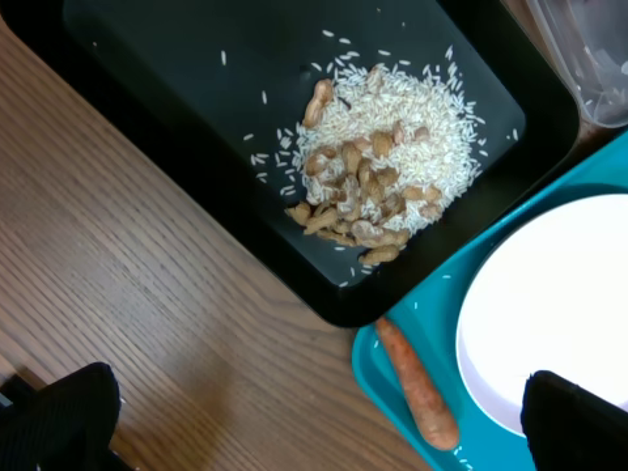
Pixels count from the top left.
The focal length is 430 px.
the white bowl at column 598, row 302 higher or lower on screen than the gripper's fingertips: Higher.
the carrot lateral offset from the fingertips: 7.9 cm to the right.
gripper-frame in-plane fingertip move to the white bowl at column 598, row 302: 19.7 cm to the right; 10.2 cm down.
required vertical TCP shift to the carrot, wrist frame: 17.3 cm down.
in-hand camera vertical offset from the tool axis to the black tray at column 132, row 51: 6.0 cm up.
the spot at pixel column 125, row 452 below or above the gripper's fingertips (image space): Below.
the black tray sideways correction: 11.0 cm to the left.
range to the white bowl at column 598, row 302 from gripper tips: 28.4 cm.
